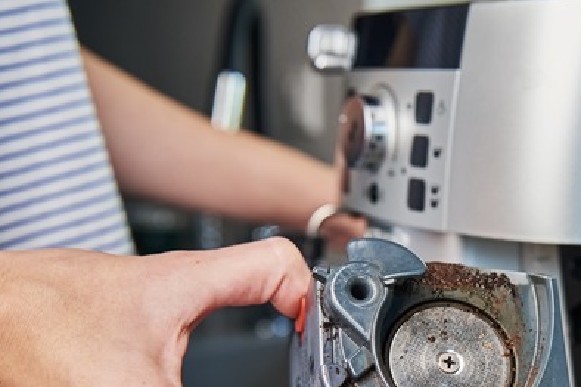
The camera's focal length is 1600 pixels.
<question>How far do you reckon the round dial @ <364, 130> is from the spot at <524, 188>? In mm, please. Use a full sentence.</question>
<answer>The distance separating the round dial @ <364, 130> and the spot at <524, 188> is roughly 97 millimeters.</answer>
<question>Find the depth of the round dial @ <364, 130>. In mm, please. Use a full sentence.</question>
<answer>Seen from the camera, the round dial @ <364, 130> lies at a depth of 699 millimeters.</answer>
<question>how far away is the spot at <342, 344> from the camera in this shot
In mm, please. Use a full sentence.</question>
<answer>The camera's distance to the spot at <342, 344> comes out to 547 millimeters.</answer>
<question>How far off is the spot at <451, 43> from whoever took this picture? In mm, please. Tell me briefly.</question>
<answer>The spot at <451, 43> is at a depth of 665 millimeters.</answer>
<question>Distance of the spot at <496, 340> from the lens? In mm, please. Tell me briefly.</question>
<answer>The spot at <496, 340> sits 565 millimeters from the camera.</answer>
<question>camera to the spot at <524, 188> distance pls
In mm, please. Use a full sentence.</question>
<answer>In this image, the depth of the spot at <524, 188> is roughly 636 millimeters.</answer>
